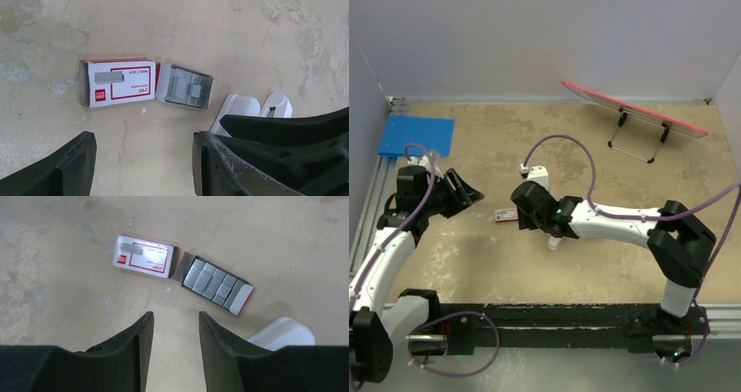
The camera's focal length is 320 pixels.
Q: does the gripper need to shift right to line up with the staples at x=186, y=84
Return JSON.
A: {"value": true}
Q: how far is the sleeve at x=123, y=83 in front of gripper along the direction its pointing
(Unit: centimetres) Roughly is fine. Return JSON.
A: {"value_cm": 10}
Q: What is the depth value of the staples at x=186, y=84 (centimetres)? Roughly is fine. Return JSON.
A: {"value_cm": 34}
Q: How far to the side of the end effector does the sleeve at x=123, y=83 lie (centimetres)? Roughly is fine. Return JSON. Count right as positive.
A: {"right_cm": -3}
